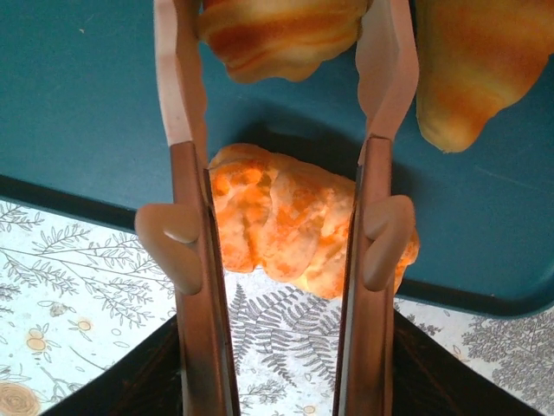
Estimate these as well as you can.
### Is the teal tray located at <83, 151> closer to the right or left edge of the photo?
left

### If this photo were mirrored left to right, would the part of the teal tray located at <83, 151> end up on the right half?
yes

